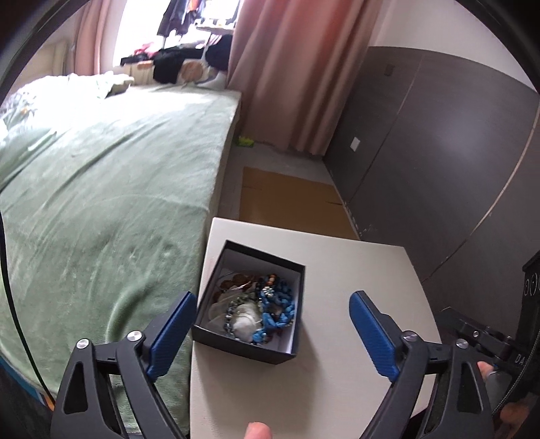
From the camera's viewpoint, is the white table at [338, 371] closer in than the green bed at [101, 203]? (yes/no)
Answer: yes
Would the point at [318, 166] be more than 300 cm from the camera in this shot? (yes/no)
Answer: no
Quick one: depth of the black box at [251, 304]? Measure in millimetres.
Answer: 231 mm
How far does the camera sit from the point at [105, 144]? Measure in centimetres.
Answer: 42.6 cm
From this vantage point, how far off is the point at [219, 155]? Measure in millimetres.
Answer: 520 mm
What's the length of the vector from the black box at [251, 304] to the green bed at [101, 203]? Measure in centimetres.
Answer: 33.1 cm
